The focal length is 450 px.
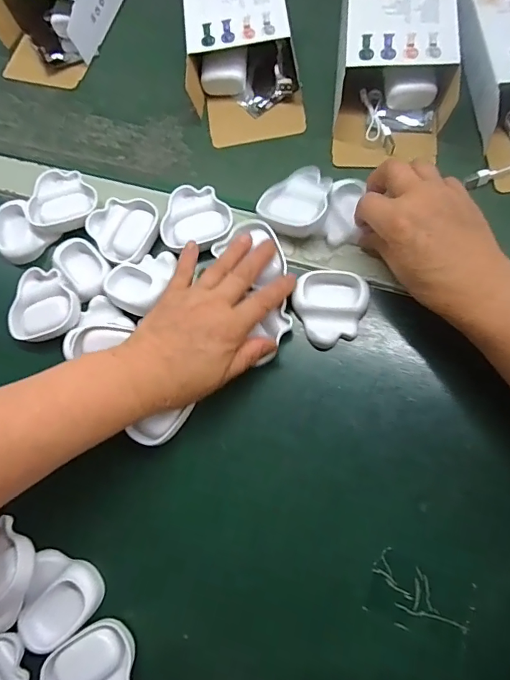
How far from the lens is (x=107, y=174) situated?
441 mm

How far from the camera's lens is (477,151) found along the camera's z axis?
39.5 centimetres

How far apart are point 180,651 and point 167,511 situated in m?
0.094

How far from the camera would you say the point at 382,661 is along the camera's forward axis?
30.1 centimetres

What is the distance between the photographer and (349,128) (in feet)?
1.407

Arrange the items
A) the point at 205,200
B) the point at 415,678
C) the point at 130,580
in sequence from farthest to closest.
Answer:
the point at 205,200
the point at 130,580
the point at 415,678

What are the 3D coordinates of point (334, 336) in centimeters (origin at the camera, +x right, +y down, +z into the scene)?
(6.5, -0.3, 36.8)

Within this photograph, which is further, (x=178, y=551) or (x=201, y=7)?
(x=201, y=7)

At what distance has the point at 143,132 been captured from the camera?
460mm

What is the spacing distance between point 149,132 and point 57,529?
14.75 inches

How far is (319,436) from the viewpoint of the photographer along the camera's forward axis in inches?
13.94

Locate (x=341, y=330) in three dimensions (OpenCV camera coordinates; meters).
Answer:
(0.070, -0.007, 0.367)

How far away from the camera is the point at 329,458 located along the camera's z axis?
1.146 feet

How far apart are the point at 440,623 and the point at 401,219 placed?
27.5 centimetres

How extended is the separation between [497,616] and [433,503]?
0.254 ft

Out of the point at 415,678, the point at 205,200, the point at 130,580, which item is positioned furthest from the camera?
the point at 205,200

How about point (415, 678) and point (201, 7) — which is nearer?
point (415, 678)

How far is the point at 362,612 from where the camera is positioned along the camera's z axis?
31.4cm

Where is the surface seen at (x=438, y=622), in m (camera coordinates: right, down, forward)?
(0.123, 0.189, 0.303)

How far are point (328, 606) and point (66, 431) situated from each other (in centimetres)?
21.6

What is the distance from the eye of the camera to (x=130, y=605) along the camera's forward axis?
13.10 inches

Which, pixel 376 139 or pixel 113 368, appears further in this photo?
pixel 376 139

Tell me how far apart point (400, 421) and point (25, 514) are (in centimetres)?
29.2
